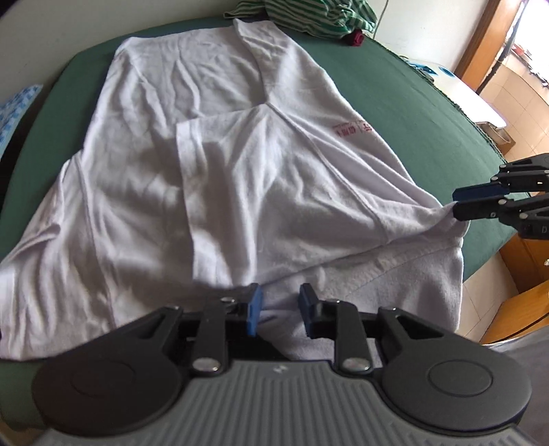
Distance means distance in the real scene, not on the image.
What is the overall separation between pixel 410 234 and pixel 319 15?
53.4 cm

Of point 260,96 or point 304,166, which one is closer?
point 304,166

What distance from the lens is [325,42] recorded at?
1.443ft

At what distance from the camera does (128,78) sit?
0.954 feet

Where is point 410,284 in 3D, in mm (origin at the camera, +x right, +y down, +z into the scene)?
(100, 45, 179)

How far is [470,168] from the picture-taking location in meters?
0.283

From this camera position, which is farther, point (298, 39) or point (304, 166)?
point (298, 39)

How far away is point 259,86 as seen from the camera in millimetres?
298

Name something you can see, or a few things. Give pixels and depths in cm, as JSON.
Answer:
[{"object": "white shirt", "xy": [275, 172], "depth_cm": 21.4}]

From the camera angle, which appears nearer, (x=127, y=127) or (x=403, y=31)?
(x=127, y=127)

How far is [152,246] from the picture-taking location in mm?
175

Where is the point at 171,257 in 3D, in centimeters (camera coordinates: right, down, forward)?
(-8.1, 2.2, 17.2)

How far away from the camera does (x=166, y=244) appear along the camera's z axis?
0.177 m

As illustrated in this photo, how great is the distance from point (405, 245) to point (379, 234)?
31 millimetres

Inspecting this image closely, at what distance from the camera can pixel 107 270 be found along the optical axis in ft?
0.518

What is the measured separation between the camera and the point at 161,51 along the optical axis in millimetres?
352

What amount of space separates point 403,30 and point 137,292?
1.169 metres

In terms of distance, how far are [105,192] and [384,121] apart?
0.334 m
